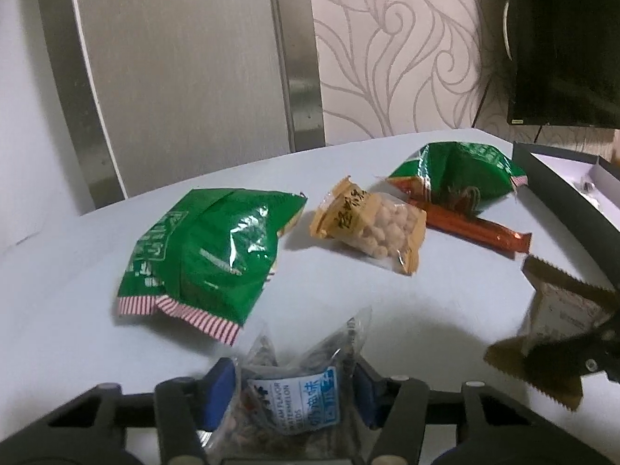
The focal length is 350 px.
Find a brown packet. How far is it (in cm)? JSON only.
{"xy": [385, 227], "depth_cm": 24.6}
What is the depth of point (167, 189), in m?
0.416
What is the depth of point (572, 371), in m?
0.111
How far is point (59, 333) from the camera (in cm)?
22.6
